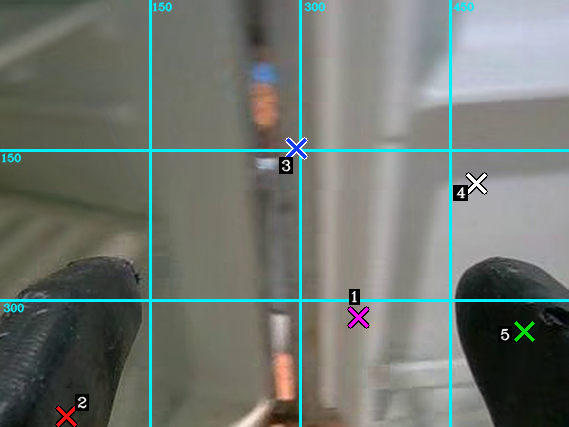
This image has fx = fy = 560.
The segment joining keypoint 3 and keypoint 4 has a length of 5.4 inches.
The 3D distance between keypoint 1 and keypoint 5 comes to 12.4 inches.
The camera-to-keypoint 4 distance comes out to 16.3 inches.
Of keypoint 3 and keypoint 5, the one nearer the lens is keypoint 5.
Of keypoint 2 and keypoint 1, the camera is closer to keypoint 2.
